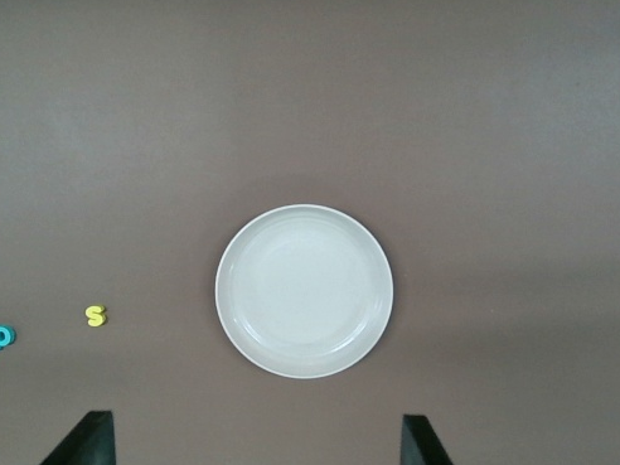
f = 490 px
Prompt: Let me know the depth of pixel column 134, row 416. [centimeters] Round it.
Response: 58 centimetres

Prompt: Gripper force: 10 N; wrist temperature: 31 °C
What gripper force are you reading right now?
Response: 10 N

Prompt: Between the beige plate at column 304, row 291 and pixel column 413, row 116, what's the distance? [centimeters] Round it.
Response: 23 centimetres

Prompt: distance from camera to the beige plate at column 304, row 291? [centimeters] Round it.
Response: 56 centimetres

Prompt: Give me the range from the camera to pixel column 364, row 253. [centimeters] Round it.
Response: 55 centimetres

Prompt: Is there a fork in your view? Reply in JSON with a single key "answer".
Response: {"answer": "no"}

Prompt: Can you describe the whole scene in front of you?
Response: I'm looking down at a plain brownish-grey surface with an empty, round white plate near the middle. To the left are a small yellow letter S and a blue letter that is cut off by the edge of the picture. The dark tips of my gripper show at the bottom.

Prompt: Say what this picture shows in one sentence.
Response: A round white plate sits on a plain brownish-grey surface, with two small colourful letters to its left and two dark gripper fingers at the bottom edge.

